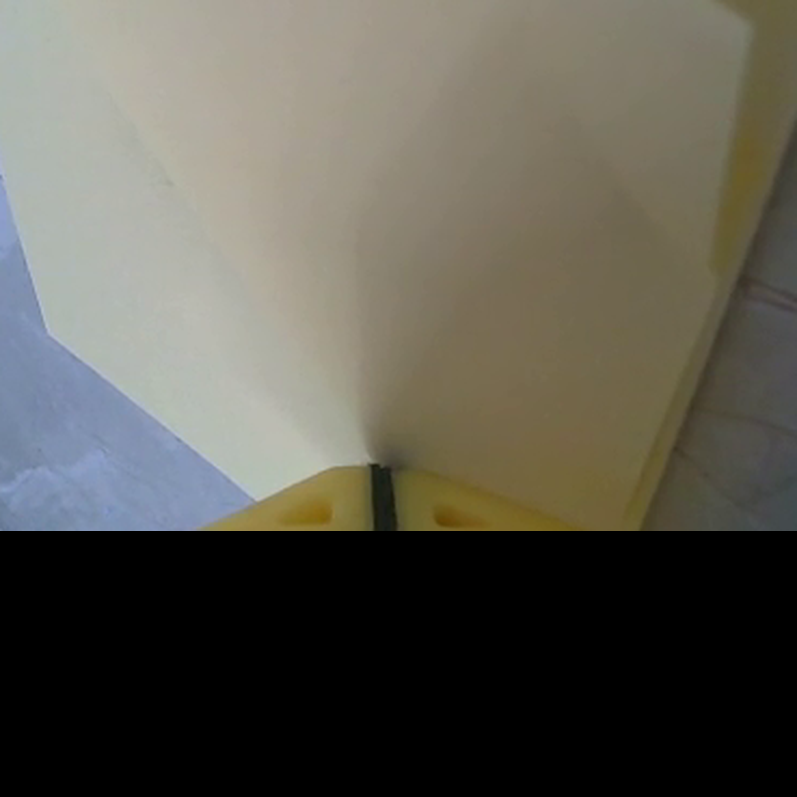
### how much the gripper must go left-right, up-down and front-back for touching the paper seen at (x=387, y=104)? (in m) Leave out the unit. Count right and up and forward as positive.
(-0.001, +0.049, -0.005)

